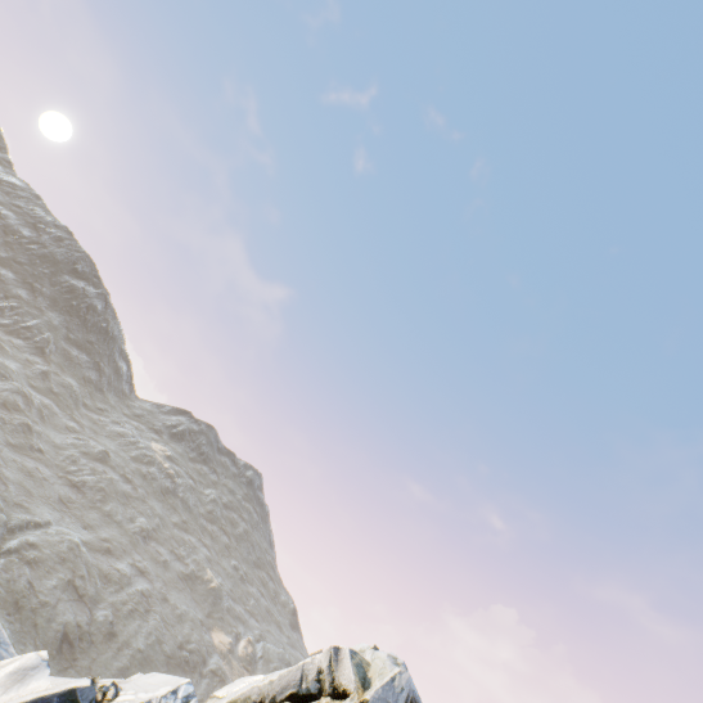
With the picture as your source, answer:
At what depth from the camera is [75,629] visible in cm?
2899

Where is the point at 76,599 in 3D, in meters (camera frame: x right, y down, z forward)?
(-20.67, 18.57, 31.70)

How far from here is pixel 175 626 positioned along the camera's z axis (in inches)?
1666

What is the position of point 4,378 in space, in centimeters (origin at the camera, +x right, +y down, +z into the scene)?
(-4187, 316, 5015)

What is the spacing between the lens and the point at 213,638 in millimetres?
49173

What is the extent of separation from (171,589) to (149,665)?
15220 millimetres

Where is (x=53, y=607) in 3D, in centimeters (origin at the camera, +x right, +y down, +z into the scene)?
(-2020, 1726, 2861)

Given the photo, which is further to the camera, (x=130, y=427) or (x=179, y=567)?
(x=130, y=427)

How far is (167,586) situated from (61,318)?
5504 centimetres

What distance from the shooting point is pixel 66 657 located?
27.0m

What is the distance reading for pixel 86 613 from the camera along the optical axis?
31.6 meters

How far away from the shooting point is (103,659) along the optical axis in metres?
29.9

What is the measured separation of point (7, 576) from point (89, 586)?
9.22 metres

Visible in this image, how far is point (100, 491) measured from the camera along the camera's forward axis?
50.4 metres

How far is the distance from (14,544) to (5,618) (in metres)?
6.70

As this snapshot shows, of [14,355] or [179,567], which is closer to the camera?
[179,567]

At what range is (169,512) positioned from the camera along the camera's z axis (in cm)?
6644

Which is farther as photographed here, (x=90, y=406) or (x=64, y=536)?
(x=90, y=406)

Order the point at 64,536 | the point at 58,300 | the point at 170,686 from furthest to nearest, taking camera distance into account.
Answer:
the point at 58,300
the point at 64,536
the point at 170,686

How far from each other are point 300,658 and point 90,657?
172ft

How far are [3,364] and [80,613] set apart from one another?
36694 mm

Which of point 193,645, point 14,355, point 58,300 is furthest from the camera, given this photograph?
point 58,300

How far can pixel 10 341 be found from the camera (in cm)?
6245
